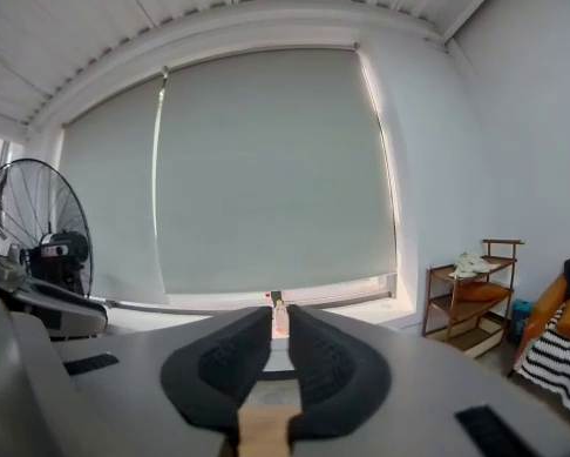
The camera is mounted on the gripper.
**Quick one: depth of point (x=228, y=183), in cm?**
approximately 122.8 cm

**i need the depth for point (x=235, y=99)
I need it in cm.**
approximately 119.0 cm

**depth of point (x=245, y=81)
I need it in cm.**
approximately 118.3 cm

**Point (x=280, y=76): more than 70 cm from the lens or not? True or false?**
true

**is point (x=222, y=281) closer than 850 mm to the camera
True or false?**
false

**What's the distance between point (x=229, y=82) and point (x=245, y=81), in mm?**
approximately 143 mm

